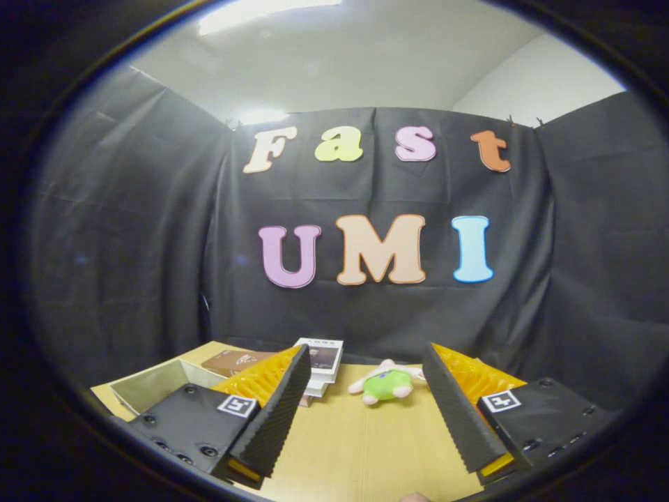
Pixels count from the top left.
- Give me the range from the camera to the spot at x=476, y=161. Answer in a sentence.
- The z-distance from the camera to the spot at x=476, y=161 is 859 millimetres.
- How far into the scene is the flat brown packet at x=231, y=361, counting from the camera? Answer in a sentence.
- The flat brown packet at x=231, y=361 sits 625 millimetres from the camera.
- is the spot at x=237, y=137 nearer to camera compared to the spot at x=560, y=300
True or false?
- false
- Give me the range from the camera to the spot at x=490, y=169. Answer in a sentence.
- In this image, the depth of the spot at x=490, y=169 is roughly 836 millimetres.
- Which one's nearer, the spot at x=488, y=184 or the spot at x=302, y=177? Answer in a sentence.
- Of the two, the spot at x=488, y=184 and the spot at x=302, y=177, the one nearest the camera is the spot at x=488, y=184.
- Let me know the depth of the spot at x=219, y=213. Answer in a sentence.
- From the viewpoint of this photo, the spot at x=219, y=213 is 1113 millimetres away.
- I'm wondering how far the flat brown packet at x=231, y=361 is from the spot at x=302, y=177. Answer in a sentence.
- Measured in 3D, the distance from the spot at x=302, y=177 to the flat brown packet at x=231, y=361 is 961 millimetres.
